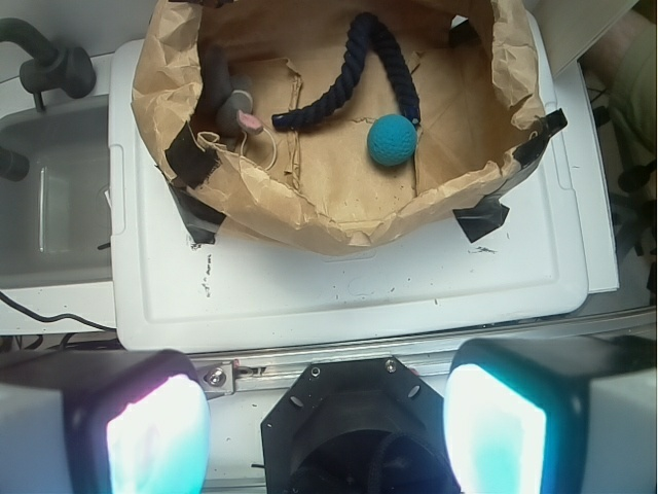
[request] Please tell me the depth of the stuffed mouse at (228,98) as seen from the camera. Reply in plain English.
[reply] The distance from the camera to the stuffed mouse at (228,98) is 27 cm.
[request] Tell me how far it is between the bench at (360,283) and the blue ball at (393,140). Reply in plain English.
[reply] From the bench at (360,283) to the blue ball at (393,140) it is 12 cm.
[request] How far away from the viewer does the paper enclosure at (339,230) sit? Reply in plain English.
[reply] From the viewpoint of this photo, the paper enclosure at (339,230) is 16 cm away.
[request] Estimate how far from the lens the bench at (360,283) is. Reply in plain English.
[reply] In camera coordinates, the bench at (360,283) has a depth of 29 cm.
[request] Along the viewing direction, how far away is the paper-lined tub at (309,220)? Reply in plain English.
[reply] The paper-lined tub at (309,220) has a depth from the camera of 16 cm.
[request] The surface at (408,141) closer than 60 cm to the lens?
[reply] Yes
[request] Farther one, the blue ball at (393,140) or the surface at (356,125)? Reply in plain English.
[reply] Between the blue ball at (393,140) and the surface at (356,125), the object deeper in the scene is the surface at (356,125).
